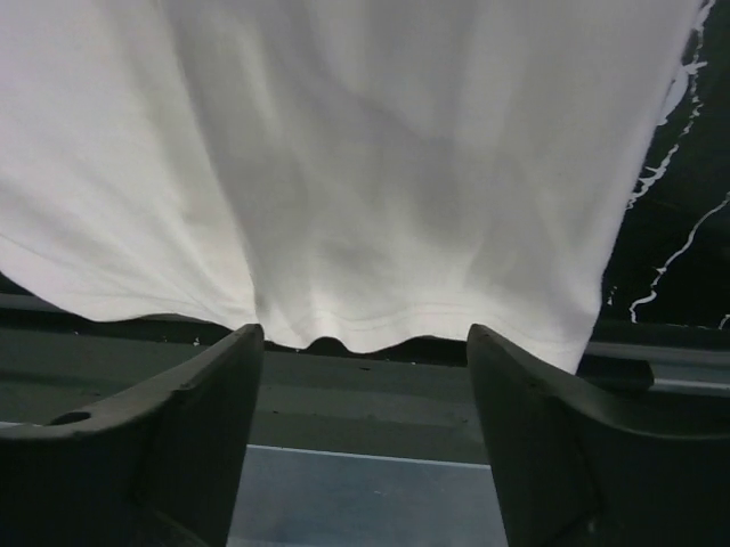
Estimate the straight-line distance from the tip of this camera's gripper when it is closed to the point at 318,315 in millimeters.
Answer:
36

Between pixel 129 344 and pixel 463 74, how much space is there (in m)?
0.205

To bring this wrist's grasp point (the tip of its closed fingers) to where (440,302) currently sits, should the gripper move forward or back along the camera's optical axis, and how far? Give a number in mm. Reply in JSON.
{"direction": "forward", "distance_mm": 27}

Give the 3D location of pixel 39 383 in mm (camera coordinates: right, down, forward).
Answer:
(-200, 64, 267)

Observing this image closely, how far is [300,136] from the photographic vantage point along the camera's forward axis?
13.2 centimetres

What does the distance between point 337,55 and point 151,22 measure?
4.8 cm

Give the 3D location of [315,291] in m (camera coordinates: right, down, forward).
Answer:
(-0.021, 0.005, 0.174)

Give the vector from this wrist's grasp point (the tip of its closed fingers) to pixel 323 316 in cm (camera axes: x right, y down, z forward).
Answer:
(-1.7, -0.4, 3.0)

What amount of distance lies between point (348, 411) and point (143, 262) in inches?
5.65

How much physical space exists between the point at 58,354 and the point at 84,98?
0.559ft

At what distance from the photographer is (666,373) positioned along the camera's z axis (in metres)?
0.215

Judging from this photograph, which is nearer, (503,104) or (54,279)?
(503,104)

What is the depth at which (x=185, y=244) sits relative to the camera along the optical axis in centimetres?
16.7

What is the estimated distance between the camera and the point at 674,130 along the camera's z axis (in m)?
0.123

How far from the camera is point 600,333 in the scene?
19.9 cm

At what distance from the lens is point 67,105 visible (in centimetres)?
13.2

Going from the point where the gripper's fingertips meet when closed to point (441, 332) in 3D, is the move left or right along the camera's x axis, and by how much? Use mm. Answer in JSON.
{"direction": "right", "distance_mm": 32}

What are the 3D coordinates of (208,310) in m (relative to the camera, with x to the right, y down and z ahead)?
(-0.070, 0.014, 0.194)

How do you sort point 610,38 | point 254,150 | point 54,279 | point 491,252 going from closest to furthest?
point 610,38 → point 254,150 → point 491,252 → point 54,279

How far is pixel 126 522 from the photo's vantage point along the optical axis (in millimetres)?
69

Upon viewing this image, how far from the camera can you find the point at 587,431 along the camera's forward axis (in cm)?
7.0

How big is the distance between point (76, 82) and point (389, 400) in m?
0.197

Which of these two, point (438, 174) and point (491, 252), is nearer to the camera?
point (438, 174)

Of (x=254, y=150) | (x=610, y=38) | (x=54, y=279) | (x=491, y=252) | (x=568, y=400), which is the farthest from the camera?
(x=54, y=279)

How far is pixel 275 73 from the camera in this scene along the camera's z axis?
119mm

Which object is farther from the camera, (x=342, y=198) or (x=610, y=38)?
(x=342, y=198)

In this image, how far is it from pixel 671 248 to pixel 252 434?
0.257 m
